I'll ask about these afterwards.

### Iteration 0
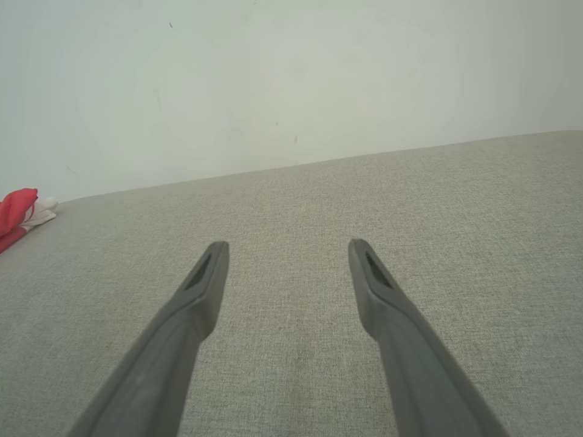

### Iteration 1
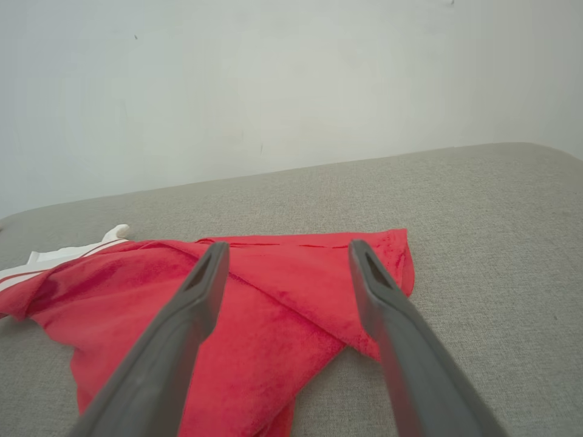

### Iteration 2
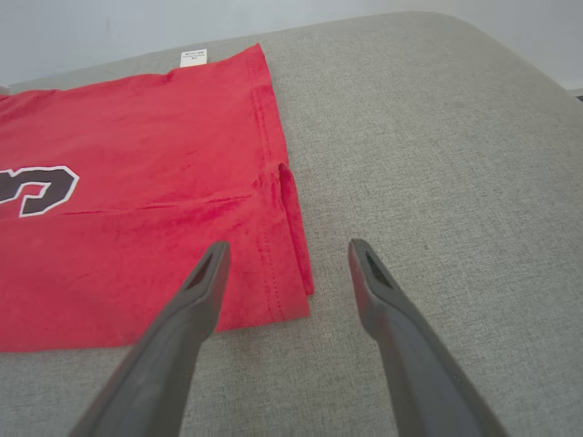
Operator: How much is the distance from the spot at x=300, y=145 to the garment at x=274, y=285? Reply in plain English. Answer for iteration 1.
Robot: Between the spot at x=300, y=145 and the garment at x=274, y=285, the distance is 19.3 inches.
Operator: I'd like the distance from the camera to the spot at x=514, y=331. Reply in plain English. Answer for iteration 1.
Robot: The spot at x=514, y=331 sits 7.3 inches from the camera.
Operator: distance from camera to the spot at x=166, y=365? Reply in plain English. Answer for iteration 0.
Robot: The range from the camera to the spot at x=166, y=365 is 2.5 inches.
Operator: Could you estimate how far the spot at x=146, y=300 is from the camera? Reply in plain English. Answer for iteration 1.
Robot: In camera coordinates, the spot at x=146, y=300 has a depth of 9.1 inches.
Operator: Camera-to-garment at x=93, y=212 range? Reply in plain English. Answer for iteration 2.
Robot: Looking through the camera, the garment at x=93, y=212 is about 7.3 inches away.
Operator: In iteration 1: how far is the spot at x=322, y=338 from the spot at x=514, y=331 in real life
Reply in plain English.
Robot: The direct distance between the spot at x=514, y=331 and the spot at x=322, y=338 works out to 5.1 inches.
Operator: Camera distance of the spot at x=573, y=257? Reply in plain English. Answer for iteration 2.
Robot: Seen from the camera, the spot at x=573, y=257 lies at a depth of 6.1 inches.
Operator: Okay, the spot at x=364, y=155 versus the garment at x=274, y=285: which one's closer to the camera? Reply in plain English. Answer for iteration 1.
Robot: Of the spot at x=364, y=155 and the garment at x=274, y=285, the one in front from the camera's view is the garment at x=274, y=285.
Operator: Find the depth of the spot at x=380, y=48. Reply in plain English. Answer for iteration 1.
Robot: The z-distance from the camera to the spot at x=380, y=48 is 21.7 inches.
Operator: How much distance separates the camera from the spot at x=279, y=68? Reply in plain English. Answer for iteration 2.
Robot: Looking through the camera, the spot at x=279, y=68 is about 11.3 inches away.
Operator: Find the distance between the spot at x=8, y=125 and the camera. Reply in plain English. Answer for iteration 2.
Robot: The distance between the camera and the spot at x=8, y=125 comes out to 9.8 inches.
